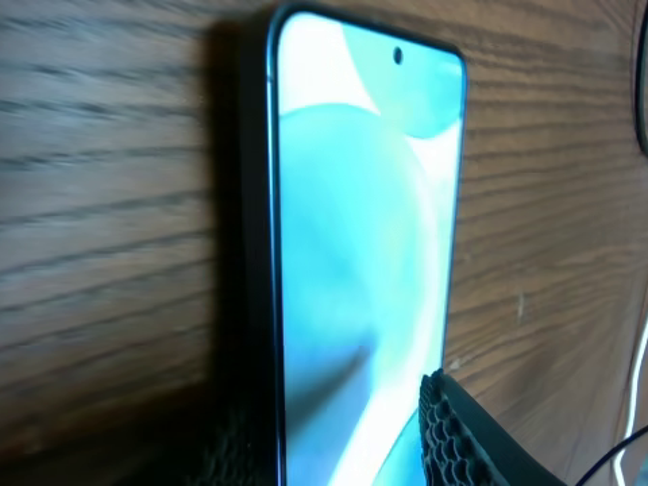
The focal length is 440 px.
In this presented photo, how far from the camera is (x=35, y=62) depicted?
6.1 centimetres

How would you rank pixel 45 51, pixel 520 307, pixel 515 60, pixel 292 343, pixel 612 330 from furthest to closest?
pixel 612 330, pixel 520 307, pixel 515 60, pixel 292 343, pixel 45 51

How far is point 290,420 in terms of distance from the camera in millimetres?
89

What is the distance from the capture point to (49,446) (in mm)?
71

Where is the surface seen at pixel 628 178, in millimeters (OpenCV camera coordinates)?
(211, -44, 300)

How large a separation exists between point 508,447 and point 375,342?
0.043 m

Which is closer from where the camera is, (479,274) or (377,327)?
(377,327)

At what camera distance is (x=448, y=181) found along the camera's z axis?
117 mm

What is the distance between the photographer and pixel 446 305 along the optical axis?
12.9 cm

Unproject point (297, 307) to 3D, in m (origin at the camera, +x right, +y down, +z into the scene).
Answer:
(-0.005, 0.012, 0.085)

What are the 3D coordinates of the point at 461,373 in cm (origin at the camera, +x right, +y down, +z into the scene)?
(5.4, 5.2, 17.3)

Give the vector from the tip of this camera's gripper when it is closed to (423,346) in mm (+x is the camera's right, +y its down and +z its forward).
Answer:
(28, -5, 28)

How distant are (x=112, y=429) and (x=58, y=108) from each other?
0.055m

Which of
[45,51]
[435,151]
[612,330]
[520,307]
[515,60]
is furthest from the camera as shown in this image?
[612,330]

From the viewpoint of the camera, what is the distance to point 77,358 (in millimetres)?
72

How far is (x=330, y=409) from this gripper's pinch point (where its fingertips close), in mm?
4

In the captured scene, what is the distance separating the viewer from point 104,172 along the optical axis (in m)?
0.070

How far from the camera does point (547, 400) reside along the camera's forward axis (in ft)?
0.868

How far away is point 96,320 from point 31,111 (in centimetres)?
3.4

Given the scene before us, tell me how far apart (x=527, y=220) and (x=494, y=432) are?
5.59 inches

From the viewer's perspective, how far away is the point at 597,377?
350 mm

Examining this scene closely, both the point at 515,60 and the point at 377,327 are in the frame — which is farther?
the point at 515,60

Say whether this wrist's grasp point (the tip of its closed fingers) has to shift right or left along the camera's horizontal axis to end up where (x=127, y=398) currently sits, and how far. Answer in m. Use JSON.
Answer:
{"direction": "left", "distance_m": 0.035}

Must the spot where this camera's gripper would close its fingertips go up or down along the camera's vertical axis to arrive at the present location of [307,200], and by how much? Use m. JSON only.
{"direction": "up", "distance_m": 0.042}

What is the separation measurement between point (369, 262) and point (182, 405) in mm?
49

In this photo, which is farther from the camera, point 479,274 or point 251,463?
point 479,274

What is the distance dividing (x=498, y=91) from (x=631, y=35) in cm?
16.1
